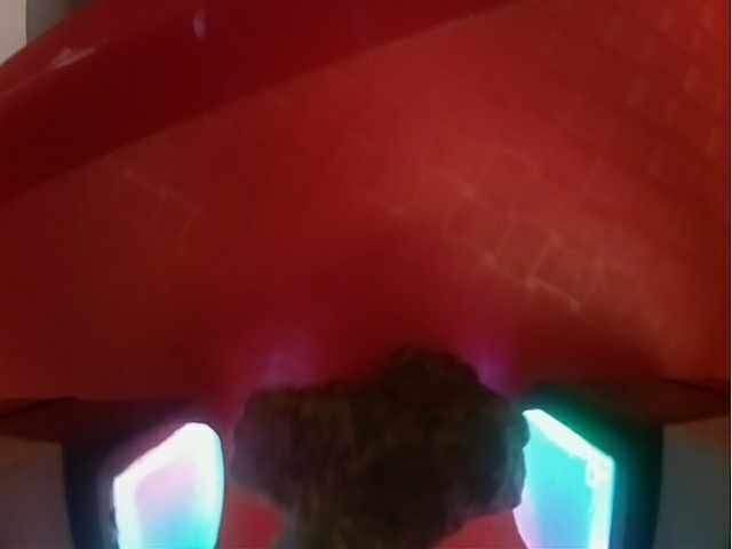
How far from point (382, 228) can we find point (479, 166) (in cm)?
2.3

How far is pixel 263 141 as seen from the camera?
0.250 ft

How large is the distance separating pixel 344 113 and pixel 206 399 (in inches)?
2.66

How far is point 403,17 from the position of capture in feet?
0.224

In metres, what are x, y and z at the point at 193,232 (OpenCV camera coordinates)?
(-0.033, -0.010, 0.079)

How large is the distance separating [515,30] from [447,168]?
3.0cm

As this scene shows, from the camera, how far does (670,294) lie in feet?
0.238

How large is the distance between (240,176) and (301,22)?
31 millimetres

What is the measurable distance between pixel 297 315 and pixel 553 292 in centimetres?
5.2

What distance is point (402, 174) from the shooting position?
0.075 meters

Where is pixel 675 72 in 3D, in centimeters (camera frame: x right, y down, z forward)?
(6.7, -4.2, 6.8)

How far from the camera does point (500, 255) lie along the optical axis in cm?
7.5

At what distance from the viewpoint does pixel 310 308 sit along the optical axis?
79 millimetres

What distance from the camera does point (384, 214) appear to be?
0.076 metres

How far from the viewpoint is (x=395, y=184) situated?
0.249 feet

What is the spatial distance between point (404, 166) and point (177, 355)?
0.063m

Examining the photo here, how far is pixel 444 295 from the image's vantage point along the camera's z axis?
77 mm

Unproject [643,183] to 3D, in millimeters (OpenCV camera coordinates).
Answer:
(59, -19, 71)
